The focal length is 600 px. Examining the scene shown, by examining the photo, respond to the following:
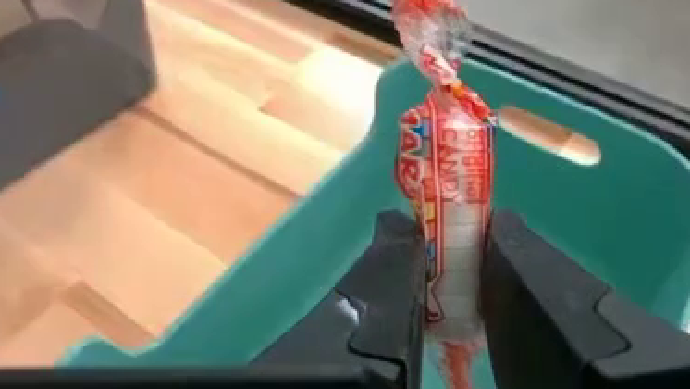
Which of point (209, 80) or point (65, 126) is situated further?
point (209, 80)

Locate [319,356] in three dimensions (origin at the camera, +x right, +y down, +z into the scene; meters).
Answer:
(-0.002, 0.016, 0.061)

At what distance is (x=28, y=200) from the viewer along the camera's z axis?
32.6 centimetres

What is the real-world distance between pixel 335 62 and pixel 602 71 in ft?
4.790

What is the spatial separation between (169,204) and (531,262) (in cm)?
26.3

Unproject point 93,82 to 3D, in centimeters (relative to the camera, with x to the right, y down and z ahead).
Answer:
(-13.6, -6.2, 34.0)

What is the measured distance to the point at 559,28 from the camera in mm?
1760

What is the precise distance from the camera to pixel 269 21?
419mm

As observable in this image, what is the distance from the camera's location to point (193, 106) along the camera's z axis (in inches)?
14.40

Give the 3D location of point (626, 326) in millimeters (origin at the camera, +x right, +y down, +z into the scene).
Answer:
(31, 15, 65)

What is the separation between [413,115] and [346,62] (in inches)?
11.47

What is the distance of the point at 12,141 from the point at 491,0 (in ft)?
5.806

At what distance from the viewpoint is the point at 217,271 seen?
0.958 feet

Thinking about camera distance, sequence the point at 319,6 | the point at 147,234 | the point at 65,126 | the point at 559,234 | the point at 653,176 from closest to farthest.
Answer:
the point at 653,176 → the point at 559,234 → the point at 147,234 → the point at 65,126 → the point at 319,6

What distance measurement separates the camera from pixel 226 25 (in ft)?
1.370

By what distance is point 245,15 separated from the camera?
425 mm

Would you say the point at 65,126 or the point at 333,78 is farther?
the point at 333,78

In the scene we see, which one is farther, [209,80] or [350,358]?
[209,80]

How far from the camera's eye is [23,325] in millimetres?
281

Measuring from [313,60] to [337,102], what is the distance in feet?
0.147

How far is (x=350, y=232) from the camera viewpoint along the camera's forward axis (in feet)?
0.914

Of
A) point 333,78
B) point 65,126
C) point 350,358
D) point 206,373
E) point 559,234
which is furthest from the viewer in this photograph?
point 333,78
